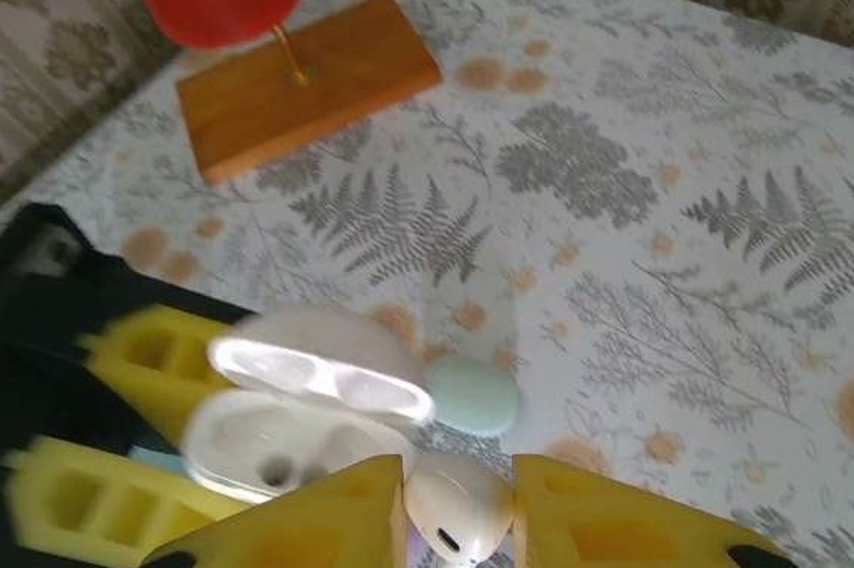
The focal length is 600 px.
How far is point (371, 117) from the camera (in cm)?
49.4
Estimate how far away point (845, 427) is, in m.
0.32
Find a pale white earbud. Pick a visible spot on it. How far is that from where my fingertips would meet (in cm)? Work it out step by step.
Where the fingertips would meet: at (458, 485), depth ≈ 9.3 cm
Pale white earbud: at (458, 501), depth ≈ 8.1 cm
Ahead = object depth − fingertip depth = 8.1 − 9.3 = -1.2 cm
Right of the fingertips ≈ 0.0 cm
Down from the fingertips ≈ -0.2 cm
Straight-line distance = √(ahead² + right² + down²) = √((-1.2)² + 0.0² + (-0.2)²) = 1.2 cm
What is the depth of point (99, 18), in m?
0.57
